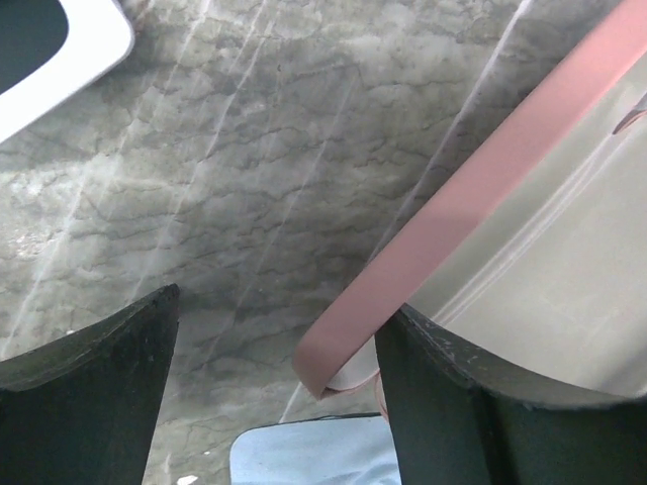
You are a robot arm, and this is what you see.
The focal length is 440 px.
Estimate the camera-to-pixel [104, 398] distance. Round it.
3 inches
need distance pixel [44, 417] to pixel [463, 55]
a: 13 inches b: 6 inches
b
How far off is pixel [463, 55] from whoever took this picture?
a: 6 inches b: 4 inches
a
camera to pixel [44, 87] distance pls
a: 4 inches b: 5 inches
a
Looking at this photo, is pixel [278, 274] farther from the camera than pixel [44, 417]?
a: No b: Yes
b
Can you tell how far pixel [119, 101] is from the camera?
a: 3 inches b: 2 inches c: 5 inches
c
